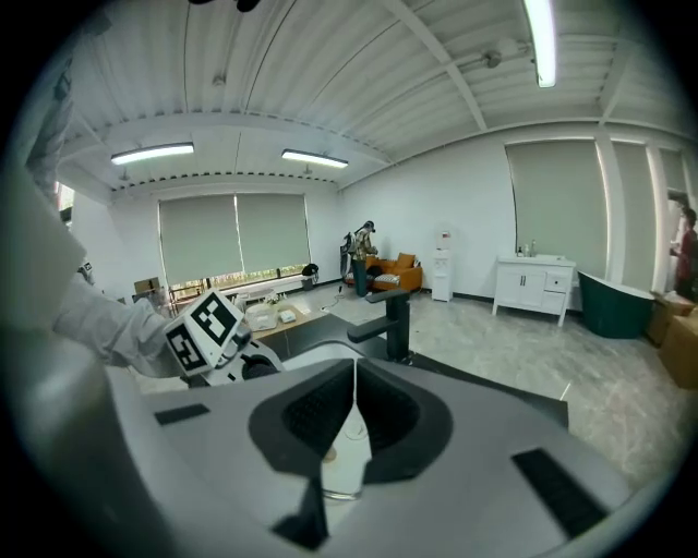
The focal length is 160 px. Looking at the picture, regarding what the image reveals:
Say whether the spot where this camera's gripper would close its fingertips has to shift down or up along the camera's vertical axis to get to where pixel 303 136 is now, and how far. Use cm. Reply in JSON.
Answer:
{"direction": "up", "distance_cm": 203.8}

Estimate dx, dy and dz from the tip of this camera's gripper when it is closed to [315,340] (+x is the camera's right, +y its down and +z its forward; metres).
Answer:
(-0.120, 0.153, 0.407)

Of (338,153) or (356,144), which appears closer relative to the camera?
(356,144)

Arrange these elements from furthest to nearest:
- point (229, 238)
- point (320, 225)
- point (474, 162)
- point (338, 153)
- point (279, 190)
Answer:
point (320, 225), point (279, 190), point (229, 238), point (338, 153), point (474, 162)

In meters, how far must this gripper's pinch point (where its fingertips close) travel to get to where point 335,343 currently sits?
0.431

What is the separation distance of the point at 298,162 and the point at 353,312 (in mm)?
3166

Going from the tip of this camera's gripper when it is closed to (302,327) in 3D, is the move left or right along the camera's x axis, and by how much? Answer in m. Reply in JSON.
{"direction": "left", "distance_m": 0.191}

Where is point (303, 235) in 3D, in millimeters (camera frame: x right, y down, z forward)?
(-1328, -1112, 4140)

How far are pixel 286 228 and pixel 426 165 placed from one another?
3.409m

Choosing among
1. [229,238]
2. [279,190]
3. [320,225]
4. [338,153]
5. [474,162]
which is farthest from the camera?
[320,225]

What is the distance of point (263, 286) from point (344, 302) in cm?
208.8

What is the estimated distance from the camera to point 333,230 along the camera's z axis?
4.544m

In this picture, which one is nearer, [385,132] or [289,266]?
[385,132]

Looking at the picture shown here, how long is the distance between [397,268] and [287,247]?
107.12 inches

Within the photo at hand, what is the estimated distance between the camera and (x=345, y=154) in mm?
2769

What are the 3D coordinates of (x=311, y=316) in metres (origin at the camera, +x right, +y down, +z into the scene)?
(-0.691, 0.619, 2.561)

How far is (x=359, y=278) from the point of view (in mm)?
3200

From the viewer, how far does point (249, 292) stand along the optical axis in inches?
130.59

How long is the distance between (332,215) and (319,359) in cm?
449.2

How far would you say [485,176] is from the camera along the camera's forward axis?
1866 mm

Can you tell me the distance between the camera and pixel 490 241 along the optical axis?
6.793 feet

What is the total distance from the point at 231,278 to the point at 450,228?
15.096ft

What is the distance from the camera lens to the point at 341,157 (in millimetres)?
2892

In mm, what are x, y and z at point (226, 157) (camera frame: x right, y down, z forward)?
(-2243, -2120, 2054)

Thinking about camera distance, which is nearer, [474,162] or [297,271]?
[474,162]

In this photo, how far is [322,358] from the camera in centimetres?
48.2

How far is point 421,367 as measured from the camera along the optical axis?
33.9cm
